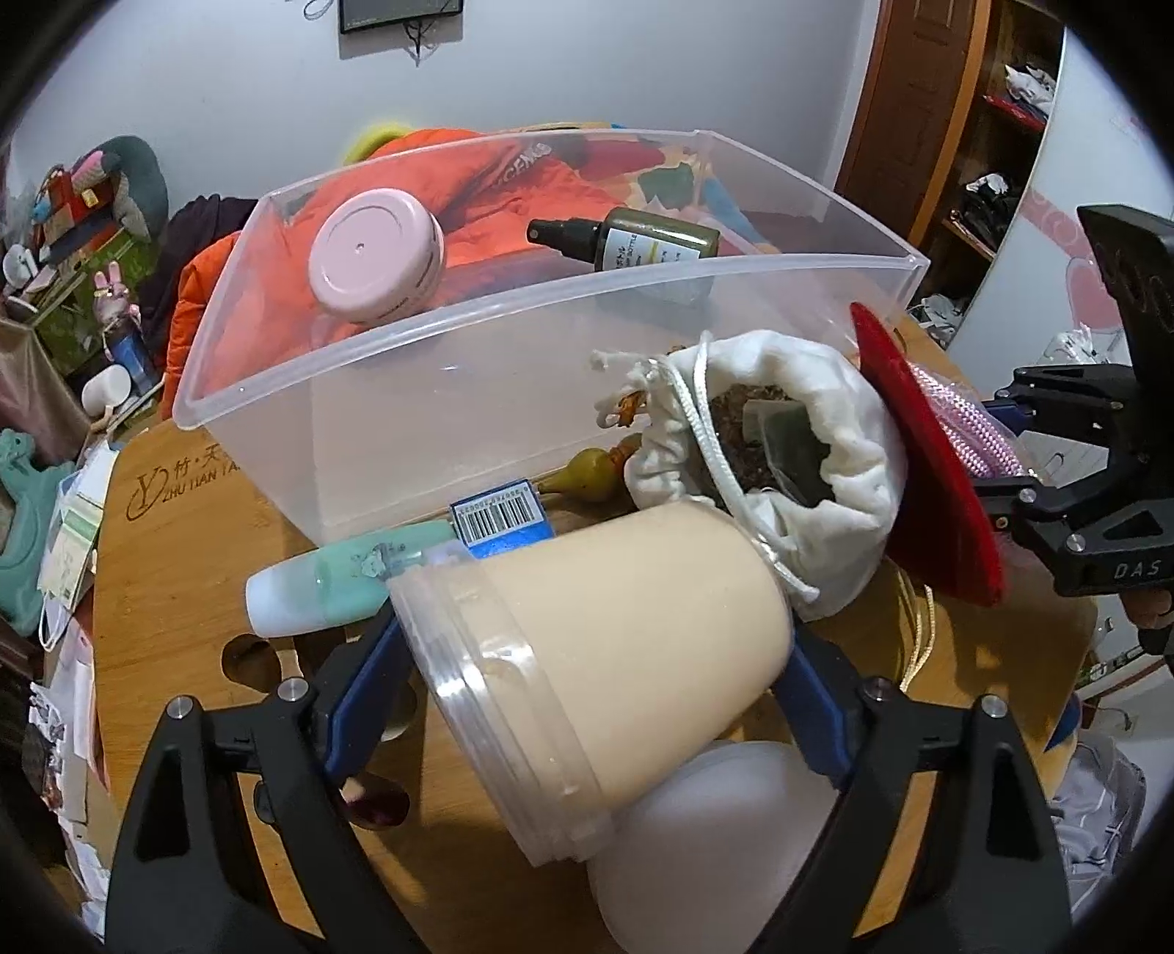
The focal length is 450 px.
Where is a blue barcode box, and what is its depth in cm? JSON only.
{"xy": [500, 518], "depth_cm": 13.3}
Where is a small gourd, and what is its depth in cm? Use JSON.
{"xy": [588, 478], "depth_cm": 13.8}
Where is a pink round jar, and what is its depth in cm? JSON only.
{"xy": [375, 254], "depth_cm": 15.1}
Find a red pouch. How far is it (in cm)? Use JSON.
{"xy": [932, 470], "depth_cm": 8.1}
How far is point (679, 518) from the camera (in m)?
0.090
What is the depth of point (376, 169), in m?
0.158
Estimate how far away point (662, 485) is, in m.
0.108
